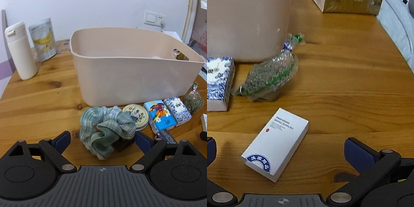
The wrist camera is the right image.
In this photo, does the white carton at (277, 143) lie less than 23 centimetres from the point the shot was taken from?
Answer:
Yes.
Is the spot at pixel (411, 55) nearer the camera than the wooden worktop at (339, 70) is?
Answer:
No.
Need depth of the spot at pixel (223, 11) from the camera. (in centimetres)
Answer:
Roughly 16.2 centimetres.
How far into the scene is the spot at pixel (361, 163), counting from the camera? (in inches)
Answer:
Roughly 4.5 inches.
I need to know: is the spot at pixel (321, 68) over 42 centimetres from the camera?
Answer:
No.
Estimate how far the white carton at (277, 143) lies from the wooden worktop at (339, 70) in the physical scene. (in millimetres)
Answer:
Roughly 134 millimetres.
